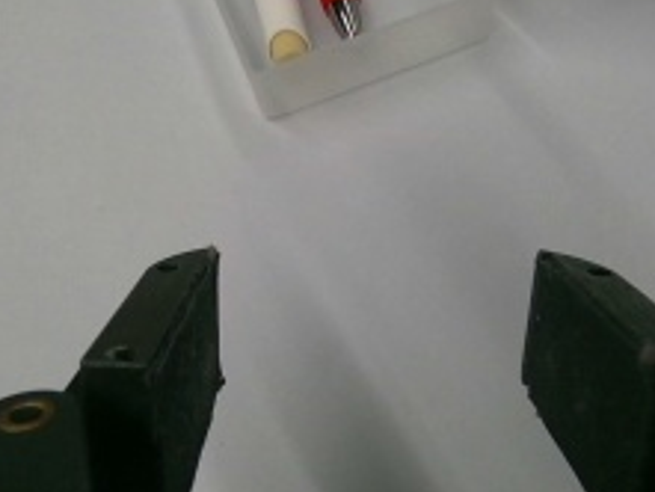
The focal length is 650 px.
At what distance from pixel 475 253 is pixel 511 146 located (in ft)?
0.107

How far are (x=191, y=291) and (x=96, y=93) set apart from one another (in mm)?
133

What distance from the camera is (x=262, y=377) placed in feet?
0.489

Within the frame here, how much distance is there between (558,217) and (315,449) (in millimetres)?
80

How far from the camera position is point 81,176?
0.598 feet

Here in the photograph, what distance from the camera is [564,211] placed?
15.8 centimetres

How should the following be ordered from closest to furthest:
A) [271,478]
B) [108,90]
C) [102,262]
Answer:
[271,478]
[102,262]
[108,90]

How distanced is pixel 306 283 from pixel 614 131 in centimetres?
8.8

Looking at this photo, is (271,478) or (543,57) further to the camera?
(543,57)

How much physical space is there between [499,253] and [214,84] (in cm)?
9.6

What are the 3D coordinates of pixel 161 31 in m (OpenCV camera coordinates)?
(-0.053, -0.068, 0.204)

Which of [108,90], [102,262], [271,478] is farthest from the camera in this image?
[108,90]

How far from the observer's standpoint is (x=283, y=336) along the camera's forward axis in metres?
0.153

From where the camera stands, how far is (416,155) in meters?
0.171

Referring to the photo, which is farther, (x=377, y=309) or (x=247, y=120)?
(x=247, y=120)

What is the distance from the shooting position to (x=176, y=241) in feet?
0.553

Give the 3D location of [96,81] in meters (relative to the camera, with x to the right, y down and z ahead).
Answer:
(-0.072, -0.051, 0.198)

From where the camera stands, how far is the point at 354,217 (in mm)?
165

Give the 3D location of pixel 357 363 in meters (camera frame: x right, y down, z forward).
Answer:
(0.007, 0.027, 0.148)

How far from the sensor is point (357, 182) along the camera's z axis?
16.9cm

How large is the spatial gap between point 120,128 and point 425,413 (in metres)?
0.119

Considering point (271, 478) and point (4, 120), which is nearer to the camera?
point (271, 478)

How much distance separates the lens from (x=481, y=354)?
0.145 metres
